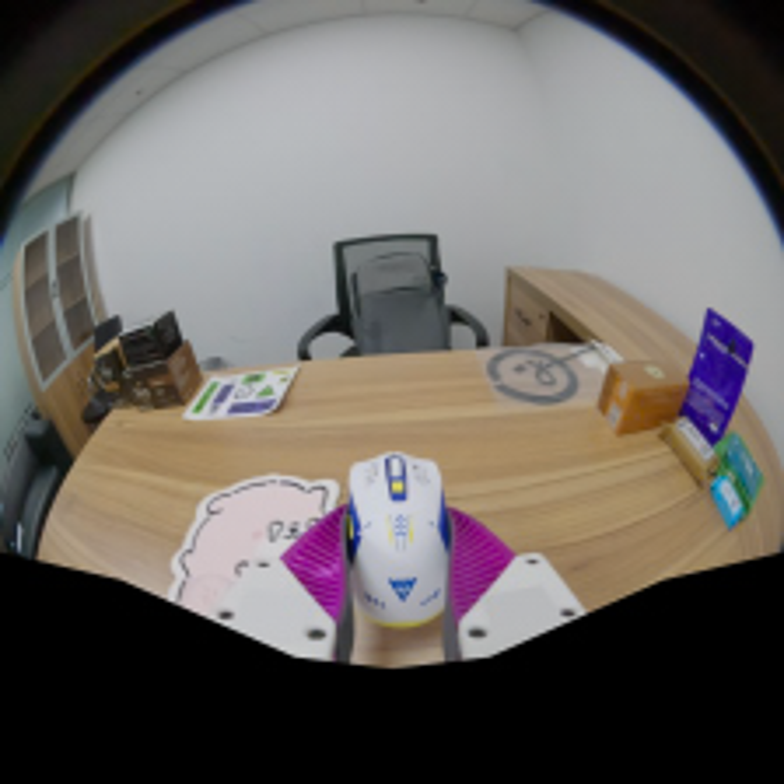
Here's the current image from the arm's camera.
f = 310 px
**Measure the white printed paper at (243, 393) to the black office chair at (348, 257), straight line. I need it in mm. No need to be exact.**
~844 mm

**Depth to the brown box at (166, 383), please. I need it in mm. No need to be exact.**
That's 455 mm.

